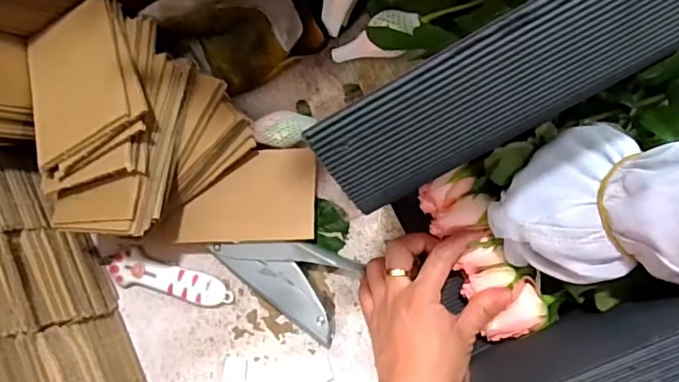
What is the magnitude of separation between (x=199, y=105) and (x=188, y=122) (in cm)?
1.7

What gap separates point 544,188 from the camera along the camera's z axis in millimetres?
333

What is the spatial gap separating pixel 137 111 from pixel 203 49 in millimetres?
125

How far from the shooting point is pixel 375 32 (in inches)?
14.69

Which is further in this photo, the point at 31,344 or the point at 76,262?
the point at 76,262

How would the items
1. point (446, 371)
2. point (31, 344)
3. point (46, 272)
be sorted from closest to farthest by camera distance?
point (446, 371)
point (31, 344)
point (46, 272)

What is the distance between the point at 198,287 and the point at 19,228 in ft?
0.486

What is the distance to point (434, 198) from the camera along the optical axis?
410 mm

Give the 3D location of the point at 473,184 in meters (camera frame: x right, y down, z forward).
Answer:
(0.103, -0.005, 0.402)

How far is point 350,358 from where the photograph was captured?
475 mm

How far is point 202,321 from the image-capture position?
0.507m

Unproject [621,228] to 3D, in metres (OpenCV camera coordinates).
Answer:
(0.164, 0.022, 0.299)

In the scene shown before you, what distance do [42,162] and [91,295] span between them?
13.3cm

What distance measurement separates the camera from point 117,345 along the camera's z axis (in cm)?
49.9

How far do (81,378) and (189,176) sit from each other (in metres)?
0.178

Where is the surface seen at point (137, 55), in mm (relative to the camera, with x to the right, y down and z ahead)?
(-162, -111, 450)

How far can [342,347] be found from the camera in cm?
47.8

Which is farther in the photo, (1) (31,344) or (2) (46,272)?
(2) (46,272)

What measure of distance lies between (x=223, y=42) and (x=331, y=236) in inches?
8.01

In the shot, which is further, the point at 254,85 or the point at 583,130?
the point at 254,85

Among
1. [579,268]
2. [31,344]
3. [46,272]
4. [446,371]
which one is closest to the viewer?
[579,268]

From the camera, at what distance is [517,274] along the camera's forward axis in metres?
0.399

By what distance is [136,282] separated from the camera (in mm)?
509
